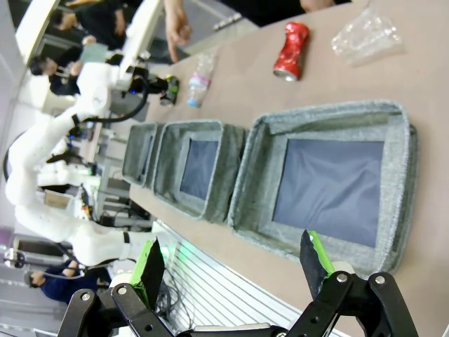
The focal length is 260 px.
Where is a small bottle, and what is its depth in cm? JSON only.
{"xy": [198, 83], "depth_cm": 72.6}
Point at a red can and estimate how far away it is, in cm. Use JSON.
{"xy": [287, 69], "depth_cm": 45.9}
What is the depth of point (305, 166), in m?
0.432
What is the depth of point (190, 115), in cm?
80.5
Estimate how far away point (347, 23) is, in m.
0.385
